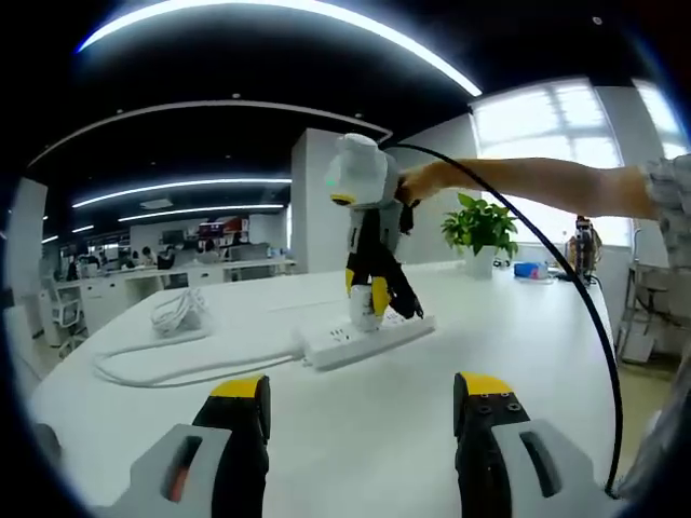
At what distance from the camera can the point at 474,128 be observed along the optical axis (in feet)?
6.81

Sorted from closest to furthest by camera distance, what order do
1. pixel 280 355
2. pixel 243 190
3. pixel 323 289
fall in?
pixel 280 355 → pixel 323 289 → pixel 243 190

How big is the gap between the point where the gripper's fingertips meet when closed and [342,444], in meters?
0.07

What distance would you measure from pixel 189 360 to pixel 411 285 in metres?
0.64

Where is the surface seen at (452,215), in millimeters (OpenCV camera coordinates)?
(456, -258, 982)

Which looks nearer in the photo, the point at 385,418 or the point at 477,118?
the point at 385,418

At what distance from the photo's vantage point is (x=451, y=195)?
8.296 ft

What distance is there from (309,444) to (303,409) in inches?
1.70

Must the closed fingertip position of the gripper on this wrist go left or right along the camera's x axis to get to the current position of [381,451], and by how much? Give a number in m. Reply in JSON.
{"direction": "right", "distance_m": 0.020}

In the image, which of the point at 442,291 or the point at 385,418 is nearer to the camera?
the point at 385,418

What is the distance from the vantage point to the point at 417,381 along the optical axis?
206mm

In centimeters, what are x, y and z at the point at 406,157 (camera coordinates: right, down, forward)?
(76.5, -169.8, 307.2)

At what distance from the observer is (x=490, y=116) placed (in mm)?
1844

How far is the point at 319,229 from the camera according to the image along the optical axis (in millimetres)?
2905

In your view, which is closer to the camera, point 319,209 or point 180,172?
point 319,209

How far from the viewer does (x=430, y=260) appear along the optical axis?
115.20 inches

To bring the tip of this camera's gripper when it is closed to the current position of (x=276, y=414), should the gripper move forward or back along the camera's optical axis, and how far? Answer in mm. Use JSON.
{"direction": "forward", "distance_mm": 33}

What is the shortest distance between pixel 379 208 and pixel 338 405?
20.4cm

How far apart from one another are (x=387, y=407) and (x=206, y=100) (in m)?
3.08

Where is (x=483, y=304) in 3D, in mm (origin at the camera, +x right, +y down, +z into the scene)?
(280, 76, 444)

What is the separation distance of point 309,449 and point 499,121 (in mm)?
2951

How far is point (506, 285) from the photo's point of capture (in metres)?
0.63

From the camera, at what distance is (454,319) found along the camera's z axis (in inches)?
14.65

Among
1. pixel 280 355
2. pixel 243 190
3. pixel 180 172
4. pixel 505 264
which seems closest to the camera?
pixel 280 355

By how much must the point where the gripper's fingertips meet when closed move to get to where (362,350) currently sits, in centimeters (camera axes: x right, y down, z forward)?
(1.1, 4.6, 14.2)

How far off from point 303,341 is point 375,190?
0.19 meters

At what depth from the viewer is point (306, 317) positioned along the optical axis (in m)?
0.43
